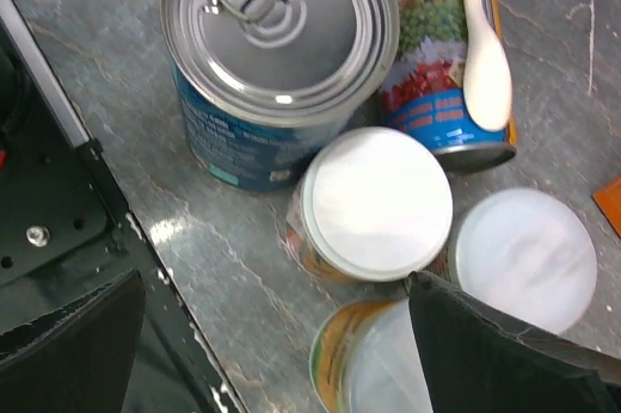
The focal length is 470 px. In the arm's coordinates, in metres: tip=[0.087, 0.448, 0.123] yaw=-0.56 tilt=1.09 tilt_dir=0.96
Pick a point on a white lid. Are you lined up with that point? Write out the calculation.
White lid: pixel (377, 203)
Where the gripper would land if it went straight down: (253, 304)
Gap right in the image ~ 0.047 m
Gap up in the image ~ 0.039 m
Image right, in the arm's axes = (cos(yaw), sin(yaw)) = (cos(-0.56), sin(-0.56)) = (0.847, -0.531)
Image up, in the arm's axes = (-sin(yaw), cos(yaw)) = (0.531, 0.847)
Move = gap right * image right + gap up * image up = 0.047 * (0.847, -0.531) + 0.039 * (0.531, 0.847) = (0.061, 0.008) m
New position = tip + move = (0.087, 0.448) + (0.061, 0.008) = (0.148, 0.456) m
Distance to move = sqrt(0.061**2 + 0.008**2) = 0.062 m
Lined up (within 0.02 m)? 0.062 >= 0.02, so no
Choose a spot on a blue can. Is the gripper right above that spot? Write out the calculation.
Blue can: pixel (278, 60)
Where the gripper would land if it went straight down: (253, 304)
Gap right in the image ~ 0.001 m
Gap up in the image ~ 0.081 m
Image right, in the arm's axes = (cos(yaw), sin(yaw)) = (cos(-0.56), sin(-0.56)) = (0.847, -0.531)
Image up, in the arm's axes = (-sin(yaw), cos(yaw)) = (0.531, 0.847)
Move = gap right * image right + gap up * image up = 0.001 * (0.847, -0.531) + 0.081 * (0.531, 0.847) = (0.044, 0.068) m
New position = tip + move = (0.087, 0.448) + (0.044, 0.068) = (0.131, 0.516) m
Distance to move = sqrt(0.044**2 + 0.068**2) = 0.081 m
Lined up (within 0.02 m)? 0.081 >= 0.02, so no
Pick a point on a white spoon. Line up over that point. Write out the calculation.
White spoon: pixel (486, 73)
Where the gripper would land if it went straight down: (253, 304)
Gap right in the image ~ 0.100 m
Gap up in the image ~ 0.102 m
Image right, in the arm's axes = (cos(yaw), sin(yaw)) = (cos(-0.56), sin(-0.56)) = (0.847, -0.531)
Image up, in the arm's axes = (-sin(yaw), cos(yaw)) = (0.531, 0.847)
Move = gap right * image right + gap up * image up = 0.100 * (0.847, -0.531) + 0.102 * (0.531, 0.847) = (0.139, 0.033) m
New position = tip + move = (0.087, 0.448) + (0.139, 0.033) = (0.226, 0.481) m
Distance to move = sqrt(0.139**2 + 0.033**2) = 0.143 m
Lined up before moving (within 0.02 m)? 0.143 >= 0.02, so no
